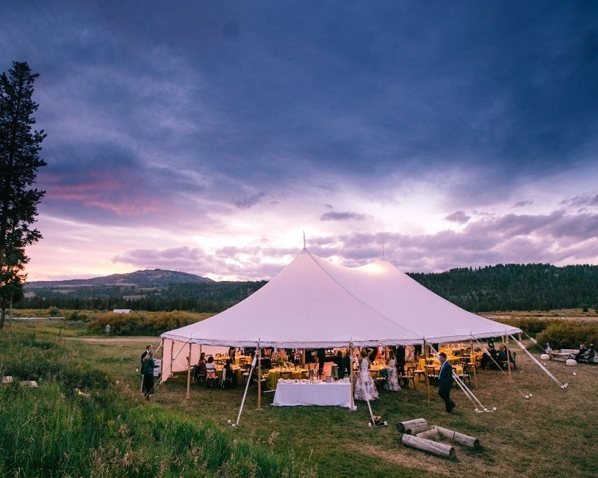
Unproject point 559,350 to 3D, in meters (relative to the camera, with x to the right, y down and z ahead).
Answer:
(12.28, 5.32, 18.02)

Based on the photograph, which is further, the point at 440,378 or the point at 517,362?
the point at 517,362

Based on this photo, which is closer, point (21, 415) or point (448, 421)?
point (21, 415)

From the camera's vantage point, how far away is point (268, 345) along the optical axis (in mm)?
9816

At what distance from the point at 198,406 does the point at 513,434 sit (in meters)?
7.32

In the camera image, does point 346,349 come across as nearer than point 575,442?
No

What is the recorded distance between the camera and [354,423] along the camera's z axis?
838cm

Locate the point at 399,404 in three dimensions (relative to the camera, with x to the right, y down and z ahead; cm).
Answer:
(266, 439, 1004)

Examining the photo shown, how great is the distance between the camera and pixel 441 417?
879 cm

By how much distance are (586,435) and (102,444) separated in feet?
28.2

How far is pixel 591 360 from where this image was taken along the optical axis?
16.3 meters

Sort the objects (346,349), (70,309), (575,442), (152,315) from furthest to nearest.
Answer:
(70,309)
(152,315)
(346,349)
(575,442)

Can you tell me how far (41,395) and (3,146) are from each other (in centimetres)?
1623

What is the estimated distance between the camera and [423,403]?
33.4 ft

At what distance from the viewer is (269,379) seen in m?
11.8

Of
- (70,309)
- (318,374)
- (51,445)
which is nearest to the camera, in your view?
(51,445)

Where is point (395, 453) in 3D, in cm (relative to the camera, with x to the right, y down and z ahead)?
(167, 375, 660)

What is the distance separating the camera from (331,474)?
5.53 metres

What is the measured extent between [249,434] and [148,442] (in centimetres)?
336

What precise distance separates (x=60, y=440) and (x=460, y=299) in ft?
274

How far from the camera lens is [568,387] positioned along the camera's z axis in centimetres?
1172

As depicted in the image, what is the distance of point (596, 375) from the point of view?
1368 cm

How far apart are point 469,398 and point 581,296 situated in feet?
266
